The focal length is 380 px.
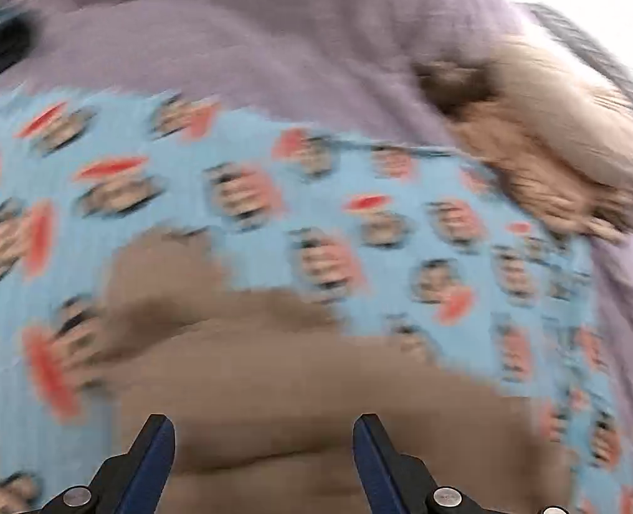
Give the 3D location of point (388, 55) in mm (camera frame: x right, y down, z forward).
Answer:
(143, -378, 641)

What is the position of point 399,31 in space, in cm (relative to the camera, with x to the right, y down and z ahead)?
(17.7, -45.6, 66.5)

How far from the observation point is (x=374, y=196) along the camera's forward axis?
455 millimetres

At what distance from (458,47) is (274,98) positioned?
47.6 cm

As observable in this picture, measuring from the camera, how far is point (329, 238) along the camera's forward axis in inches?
14.93

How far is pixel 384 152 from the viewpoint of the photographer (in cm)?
52.2

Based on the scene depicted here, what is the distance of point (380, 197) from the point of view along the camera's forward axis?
46.0 cm

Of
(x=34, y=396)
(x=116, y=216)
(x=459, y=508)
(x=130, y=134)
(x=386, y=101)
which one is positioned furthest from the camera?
(x=386, y=101)

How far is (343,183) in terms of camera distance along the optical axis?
44.4 cm

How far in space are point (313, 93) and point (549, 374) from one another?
19.86 inches

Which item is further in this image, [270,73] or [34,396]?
[270,73]

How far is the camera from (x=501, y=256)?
0.482 metres

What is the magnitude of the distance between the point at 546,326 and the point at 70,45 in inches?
30.11

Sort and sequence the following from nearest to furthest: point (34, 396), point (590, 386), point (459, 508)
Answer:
point (459, 508), point (34, 396), point (590, 386)

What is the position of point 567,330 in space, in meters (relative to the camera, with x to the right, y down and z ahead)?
(0.369, 0.087, 0.465)

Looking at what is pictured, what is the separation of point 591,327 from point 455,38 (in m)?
0.606

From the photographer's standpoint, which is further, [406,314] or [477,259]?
[477,259]

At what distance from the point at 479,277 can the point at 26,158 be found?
510 mm

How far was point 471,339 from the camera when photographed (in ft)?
1.260

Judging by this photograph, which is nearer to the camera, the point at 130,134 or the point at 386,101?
the point at 130,134

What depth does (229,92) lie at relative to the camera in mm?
462

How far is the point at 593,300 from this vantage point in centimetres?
50.3

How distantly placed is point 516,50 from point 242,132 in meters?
0.561
